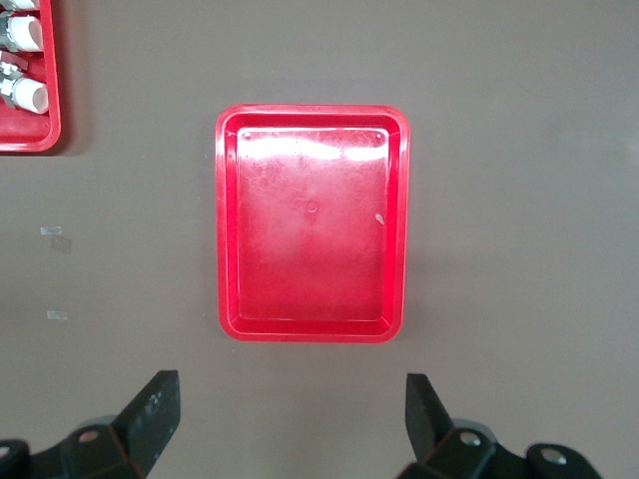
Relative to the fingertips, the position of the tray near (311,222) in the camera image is higher.
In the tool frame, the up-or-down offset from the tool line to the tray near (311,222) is 4 cm up.
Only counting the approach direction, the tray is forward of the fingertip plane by 41 cm.
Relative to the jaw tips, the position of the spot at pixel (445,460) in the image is lower.
